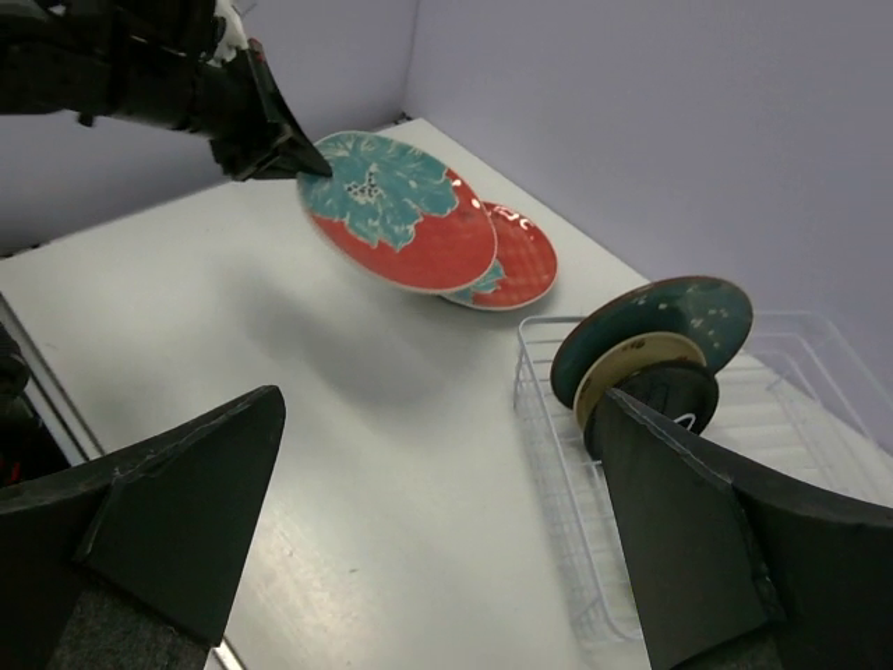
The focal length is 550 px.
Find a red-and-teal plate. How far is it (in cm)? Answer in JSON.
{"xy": [398, 212], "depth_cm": 57.5}
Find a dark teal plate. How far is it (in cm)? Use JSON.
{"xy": [708, 310], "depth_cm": 53.0}
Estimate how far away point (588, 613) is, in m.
0.50
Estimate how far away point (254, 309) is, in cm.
65.6
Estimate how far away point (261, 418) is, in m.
0.13
